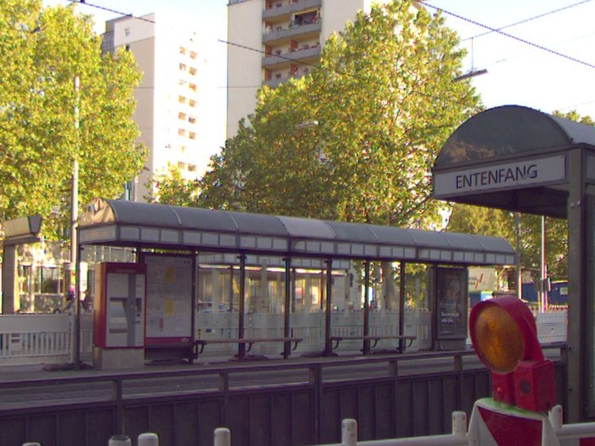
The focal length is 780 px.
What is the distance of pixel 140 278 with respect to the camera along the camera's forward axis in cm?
1486

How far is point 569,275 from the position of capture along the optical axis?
23.0 feet

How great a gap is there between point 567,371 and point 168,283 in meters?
10.3

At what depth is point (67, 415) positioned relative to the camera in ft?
29.6

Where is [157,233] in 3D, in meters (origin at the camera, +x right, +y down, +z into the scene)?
(-2.54, 0.19, 14.05)

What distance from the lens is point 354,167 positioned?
4808 centimetres

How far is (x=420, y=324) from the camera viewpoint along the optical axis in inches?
855

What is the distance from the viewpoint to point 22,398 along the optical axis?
10428 mm

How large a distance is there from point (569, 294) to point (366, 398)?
257cm

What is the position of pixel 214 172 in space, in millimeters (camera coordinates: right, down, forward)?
(-5771, -3263, 53488)

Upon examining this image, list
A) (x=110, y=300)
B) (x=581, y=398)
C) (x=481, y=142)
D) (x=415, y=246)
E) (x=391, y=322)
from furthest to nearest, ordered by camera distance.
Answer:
(x=391, y=322)
(x=415, y=246)
(x=110, y=300)
(x=481, y=142)
(x=581, y=398)

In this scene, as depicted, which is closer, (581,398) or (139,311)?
(581,398)

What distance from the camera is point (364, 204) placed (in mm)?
47618

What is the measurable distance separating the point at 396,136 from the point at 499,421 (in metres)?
38.4

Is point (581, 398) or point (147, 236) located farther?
point (147, 236)

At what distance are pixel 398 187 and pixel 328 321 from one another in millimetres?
29346

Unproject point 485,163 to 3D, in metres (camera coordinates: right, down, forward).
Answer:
(1.78, -0.54, 7.69)

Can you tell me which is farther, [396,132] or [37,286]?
[37,286]

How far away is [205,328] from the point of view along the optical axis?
16.8 m

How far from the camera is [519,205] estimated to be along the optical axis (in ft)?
30.3

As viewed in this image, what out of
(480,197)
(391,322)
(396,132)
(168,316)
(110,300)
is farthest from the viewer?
(396,132)

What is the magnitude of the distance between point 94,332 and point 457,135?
8.81 meters

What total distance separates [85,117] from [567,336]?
35693 millimetres
